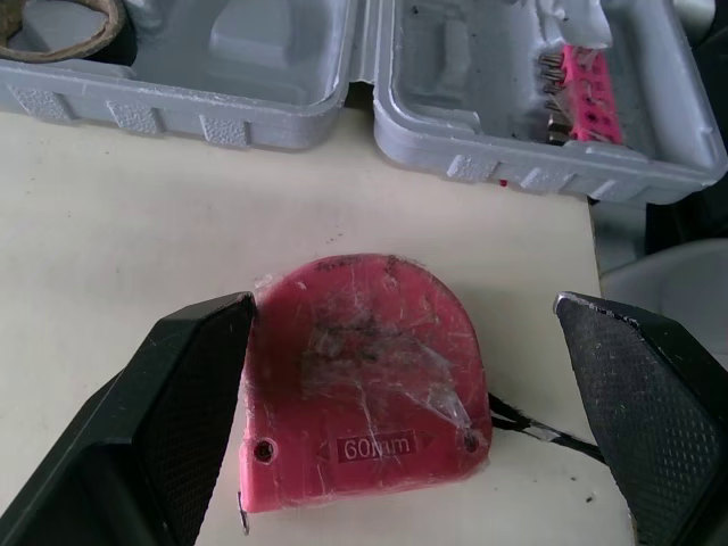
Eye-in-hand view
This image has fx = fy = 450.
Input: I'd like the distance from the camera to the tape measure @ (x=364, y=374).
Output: I'd say 9.9 centimeters.
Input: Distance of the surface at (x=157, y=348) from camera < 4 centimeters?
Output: No.
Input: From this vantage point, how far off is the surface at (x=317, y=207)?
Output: About 13.3 centimeters from the camera.
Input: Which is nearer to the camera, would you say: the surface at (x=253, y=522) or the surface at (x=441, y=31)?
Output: Should be the surface at (x=253, y=522).
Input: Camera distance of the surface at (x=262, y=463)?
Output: About 8.9 centimeters.
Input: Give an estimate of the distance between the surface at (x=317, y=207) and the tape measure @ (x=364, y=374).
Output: ~5.6 centimeters
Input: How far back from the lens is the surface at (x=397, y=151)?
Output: Depth: 13.6 centimeters.
